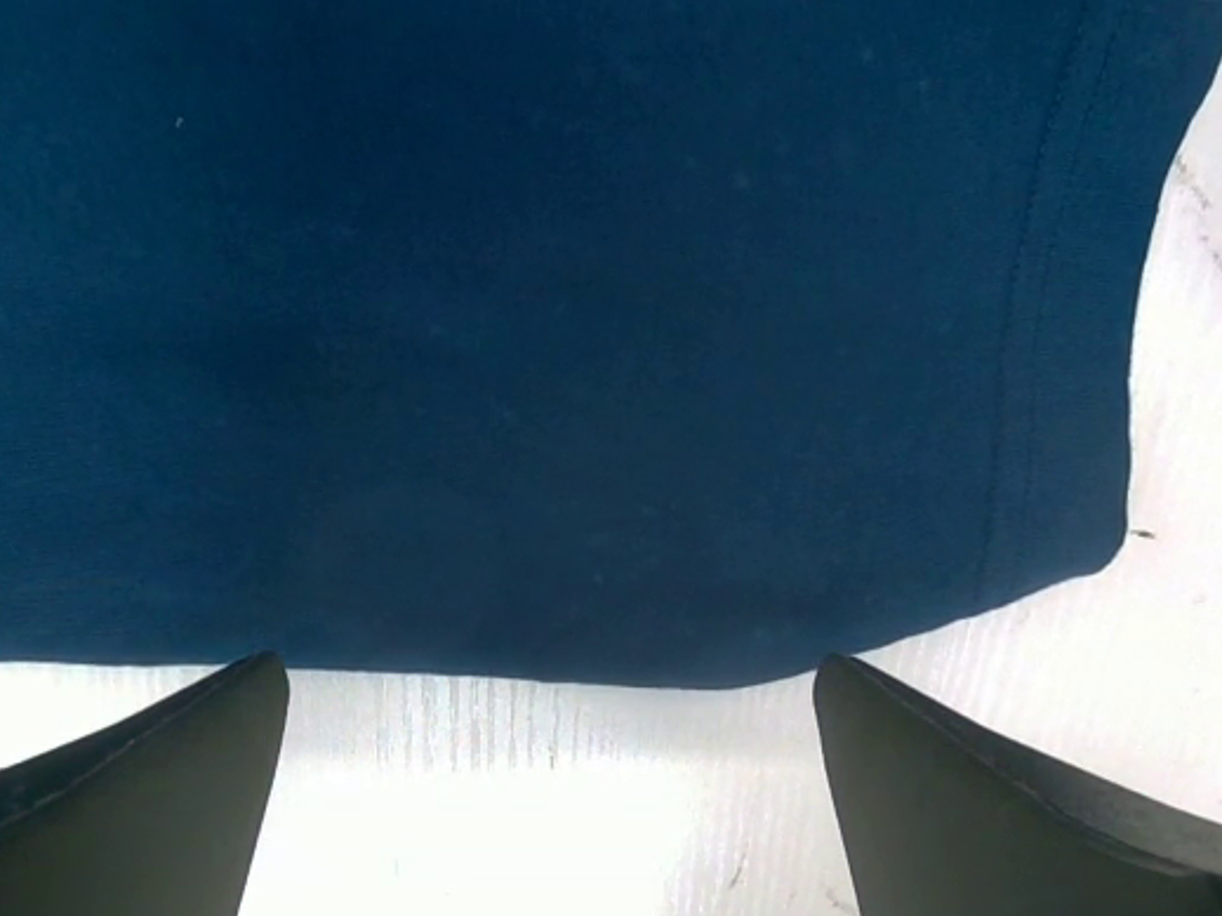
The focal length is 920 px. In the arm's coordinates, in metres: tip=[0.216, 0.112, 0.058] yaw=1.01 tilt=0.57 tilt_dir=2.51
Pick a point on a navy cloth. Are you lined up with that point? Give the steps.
Navy cloth: pixel (667, 342)
Spot straight below the gripper: (537, 580)
Error right in the picture ≈ 0.026 m
Error up in the picture ≈ 0.048 m
Picture right, in the arm's axes = (cos(yaw), sin(yaw)) = (cos(1.01), sin(1.01)) = (0.532, 0.847)
Picture up, in the arm's axes = (-sin(yaw), cos(yaw)) = (-0.847, 0.532)
Move = error right * picture right + error up * picture up = 0.026 * (0.532, 0.847) + 0.048 * (-0.847, 0.532) = (-0.027, 0.048) m
Goal = tip + move = (0.216, 0.112) + (-0.027, 0.048) = (0.189, 0.160) m
Length of the move = sqrt((-0.027)^2 + 0.048^2) = 0.055 m
Lined up (within 0.02 m)? 0.055 >= 0.02, so no
